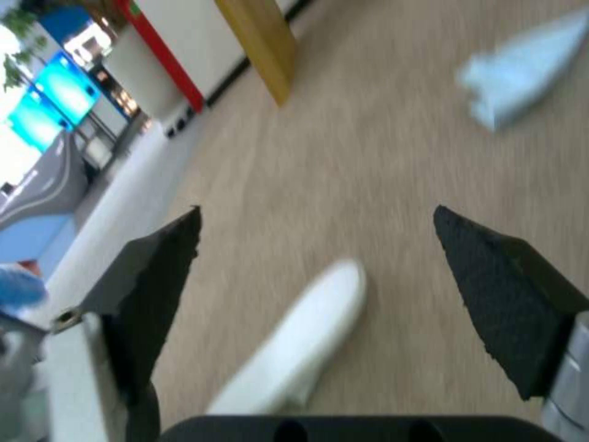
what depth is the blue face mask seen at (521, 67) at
That's 11.4 inches.
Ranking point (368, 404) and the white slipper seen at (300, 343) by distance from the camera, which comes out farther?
The white slipper seen at (300, 343).
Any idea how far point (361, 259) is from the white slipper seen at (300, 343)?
Best guess: 3.9 inches.
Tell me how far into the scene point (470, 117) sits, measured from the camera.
Somewhere near 12.8 inches.
